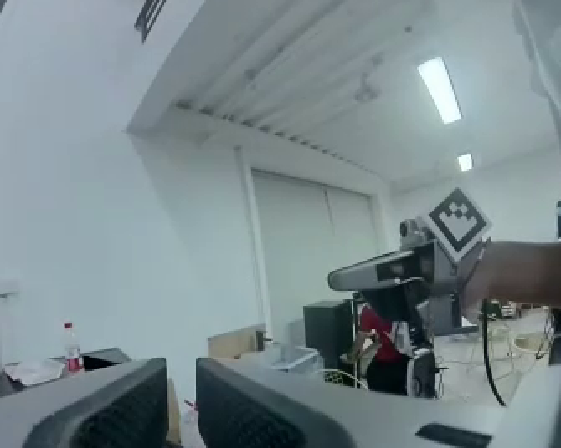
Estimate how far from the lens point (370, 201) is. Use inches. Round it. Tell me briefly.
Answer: Along the camera's viewing axis, point (370, 201) is 191 inches out.
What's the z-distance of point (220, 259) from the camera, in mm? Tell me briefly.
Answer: In this image, the depth of point (220, 259) is roughly 1965 millimeters.
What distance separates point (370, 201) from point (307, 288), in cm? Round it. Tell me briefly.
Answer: In the real scene, point (370, 201) and point (307, 288) are separated by 259 centimeters, point to point.
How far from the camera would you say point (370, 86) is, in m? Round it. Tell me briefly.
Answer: Point (370, 86) appears at a camera distance of 1.62 meters.
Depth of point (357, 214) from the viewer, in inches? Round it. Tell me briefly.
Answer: Point (357, 214) lies at roughly 172 inches from the camera.
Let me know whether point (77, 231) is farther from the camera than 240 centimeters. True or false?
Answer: false
